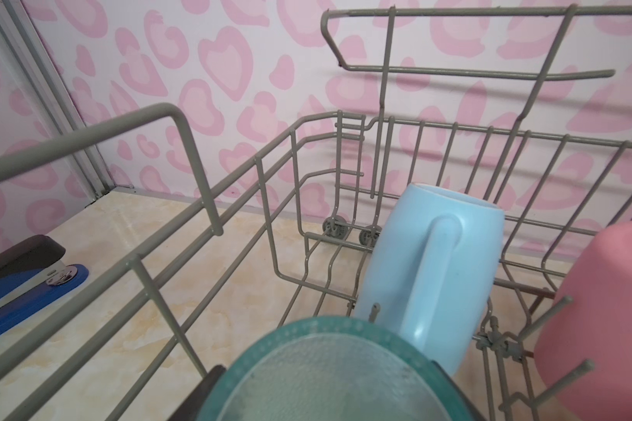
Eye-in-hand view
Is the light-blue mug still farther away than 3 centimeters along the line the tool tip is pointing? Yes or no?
yes

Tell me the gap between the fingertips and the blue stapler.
35.0 centimeters

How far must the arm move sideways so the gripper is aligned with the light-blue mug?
right by 5.7 centimeters

